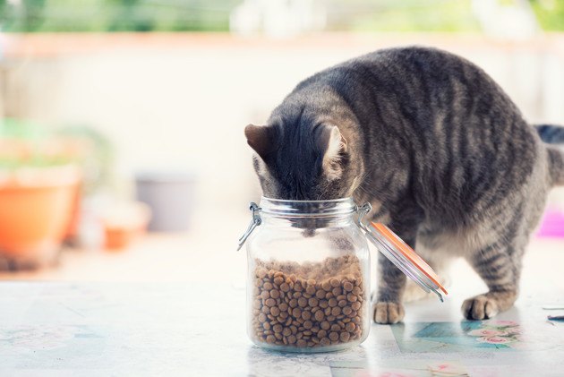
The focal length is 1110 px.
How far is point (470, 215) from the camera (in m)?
1.175
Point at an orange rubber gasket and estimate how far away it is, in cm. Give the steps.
Pixel: (409, 253)
Edges: (371, 222), (448, 292)
Size in the image = √((448 − 371)² + (292 − 222)²) = 104 px
Actual size ≈ 9.2 cm
Depth = focal length × actual size ÷ size in the image = 1110 × 9.2 ÷ 104 = 98.2 cm
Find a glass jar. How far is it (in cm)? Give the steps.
Pixel: (318, 272)
Edges: (248, 299), (402, 242)
Size in the image = √((402 − 248)² + (299 − 242)²) = 164 px
Actual size ≈ 14.5 cm
Depth = focal length × actual size ÷ size in the image = 1110 × 14.5 ÷ 164 = 98.1 cm
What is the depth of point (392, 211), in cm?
111.5
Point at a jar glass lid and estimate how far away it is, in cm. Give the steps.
Pixel: (402, 255)
Edges: (359, 214), (448, 294)
Size in the image = √((448 − 359)² + (294 − 214)²) = 120 px
Actual size ≈ 10.6 cm
Depth = focal length × actual size ÷ size in the image = 1110 × 10.6 ÷ 120 = 98.0 cm
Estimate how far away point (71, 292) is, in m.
1.176
